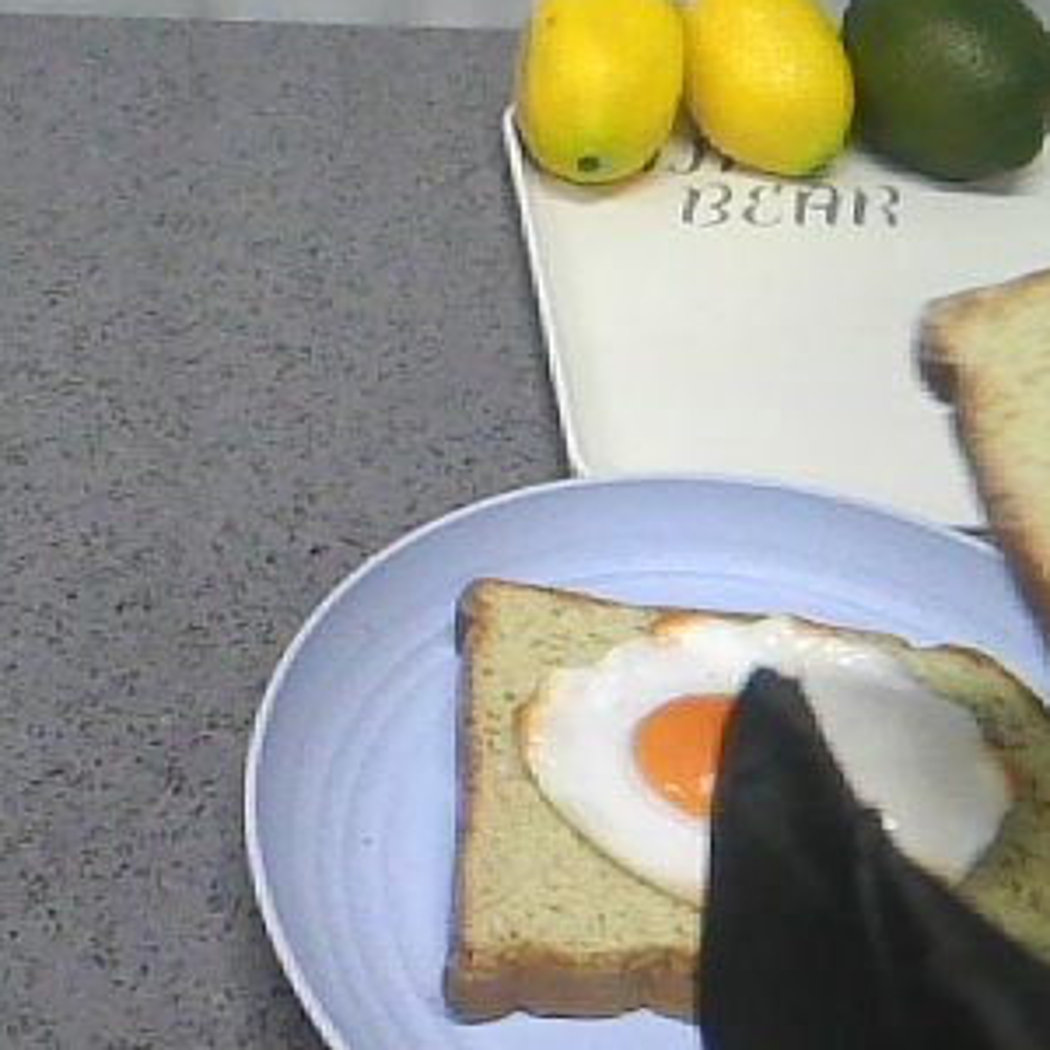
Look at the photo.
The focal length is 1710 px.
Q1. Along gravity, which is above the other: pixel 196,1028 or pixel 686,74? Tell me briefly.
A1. It's pixel 686,74.

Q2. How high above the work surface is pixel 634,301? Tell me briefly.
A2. It's 0.000 metres up.

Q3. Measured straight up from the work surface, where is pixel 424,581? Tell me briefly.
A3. It's 0.025 metres up.

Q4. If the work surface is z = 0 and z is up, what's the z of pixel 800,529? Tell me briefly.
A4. It's 0.025 metres up.

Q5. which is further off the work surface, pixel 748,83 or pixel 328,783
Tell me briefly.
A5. Pixel 748,83 is higher.

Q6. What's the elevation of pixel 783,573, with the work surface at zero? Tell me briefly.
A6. It's 0.017 metres up.

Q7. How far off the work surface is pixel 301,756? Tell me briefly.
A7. It's 0.021 metres up.

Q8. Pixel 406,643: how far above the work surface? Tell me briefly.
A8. It's 0.018 metres up.

